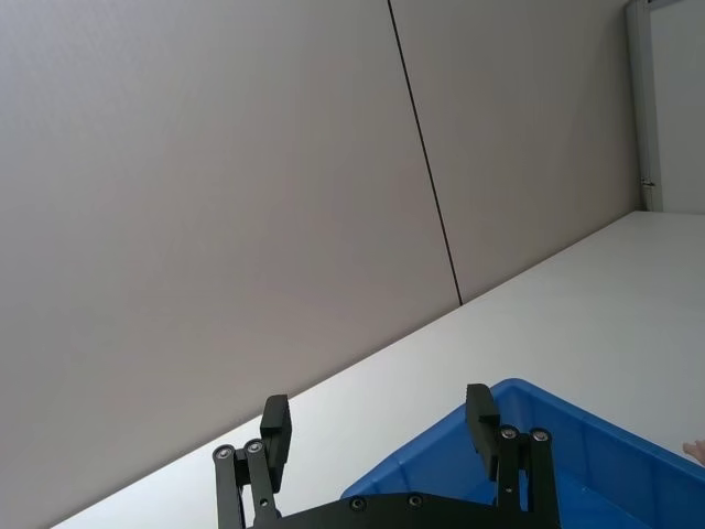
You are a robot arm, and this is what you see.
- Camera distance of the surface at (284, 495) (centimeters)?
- About 39.1 cm.
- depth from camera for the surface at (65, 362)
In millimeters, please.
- About 415 mm.
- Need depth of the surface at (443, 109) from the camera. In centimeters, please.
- About 58.7 cm.
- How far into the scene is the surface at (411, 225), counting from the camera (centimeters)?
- About 59.0 cm.
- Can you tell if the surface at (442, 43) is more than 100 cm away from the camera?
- No.
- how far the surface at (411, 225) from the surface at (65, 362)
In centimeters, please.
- About 42.2 cm.
